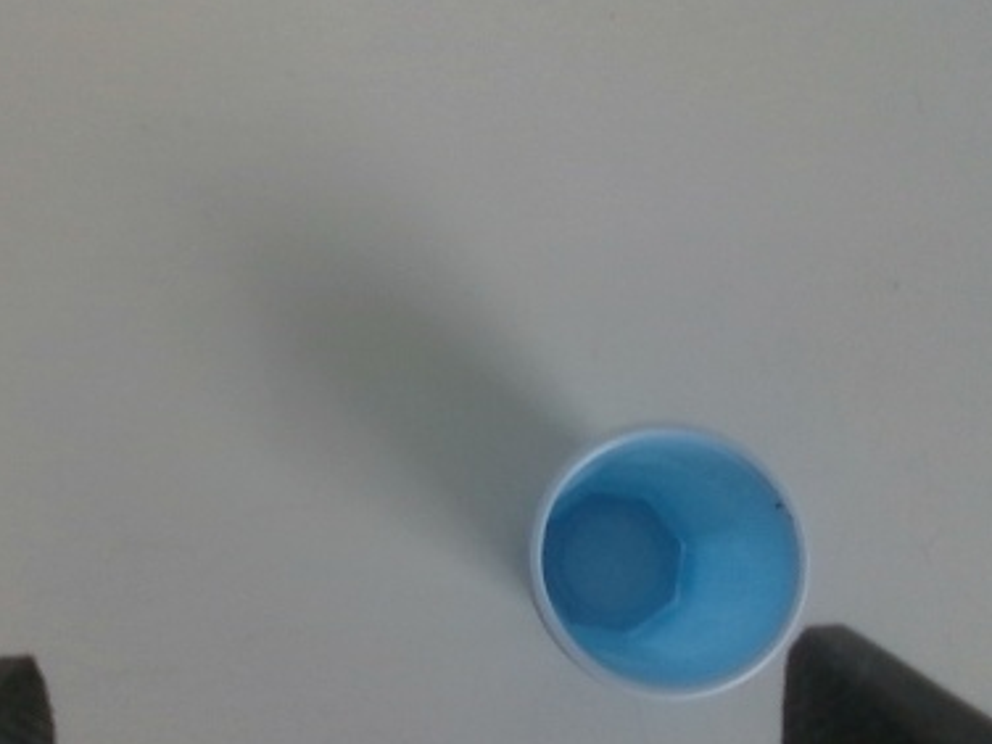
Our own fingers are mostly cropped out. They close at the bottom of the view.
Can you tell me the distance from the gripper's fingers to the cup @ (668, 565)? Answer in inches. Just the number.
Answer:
10.8
